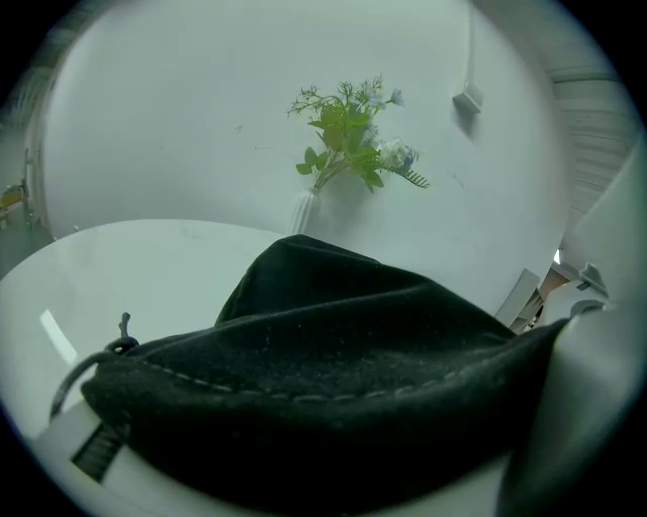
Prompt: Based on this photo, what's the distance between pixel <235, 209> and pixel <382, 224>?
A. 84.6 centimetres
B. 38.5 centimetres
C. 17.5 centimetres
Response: B

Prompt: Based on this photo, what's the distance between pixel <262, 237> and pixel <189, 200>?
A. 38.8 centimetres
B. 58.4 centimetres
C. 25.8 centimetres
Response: C

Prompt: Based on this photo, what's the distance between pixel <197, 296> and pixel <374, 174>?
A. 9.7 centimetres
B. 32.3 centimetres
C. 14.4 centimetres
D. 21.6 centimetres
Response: B

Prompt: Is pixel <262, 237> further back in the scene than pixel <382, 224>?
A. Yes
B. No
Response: B

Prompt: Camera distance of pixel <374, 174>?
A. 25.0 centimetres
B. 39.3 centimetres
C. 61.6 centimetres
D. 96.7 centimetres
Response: A

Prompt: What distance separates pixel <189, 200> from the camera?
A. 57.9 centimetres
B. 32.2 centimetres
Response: B

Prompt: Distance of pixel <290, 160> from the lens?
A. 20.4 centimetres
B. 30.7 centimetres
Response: B

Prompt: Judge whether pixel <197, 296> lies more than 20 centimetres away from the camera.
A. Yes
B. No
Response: B

